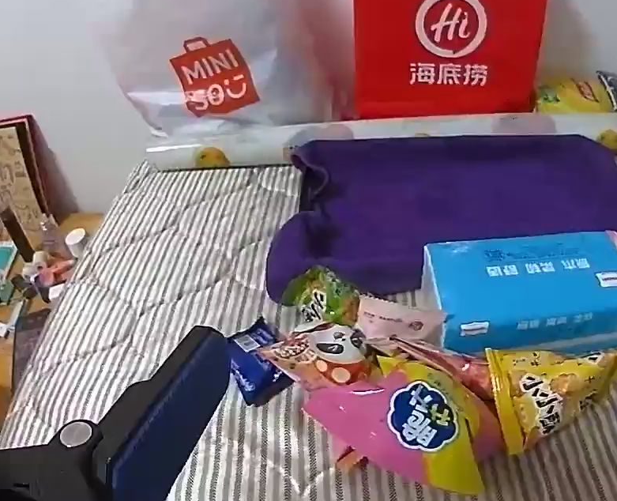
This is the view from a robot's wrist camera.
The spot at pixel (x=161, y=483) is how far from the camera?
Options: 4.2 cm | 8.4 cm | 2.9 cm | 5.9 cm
8.4 cm
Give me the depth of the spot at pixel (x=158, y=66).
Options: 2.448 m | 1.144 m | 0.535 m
0.535 m
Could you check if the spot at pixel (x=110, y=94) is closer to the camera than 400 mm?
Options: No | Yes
No
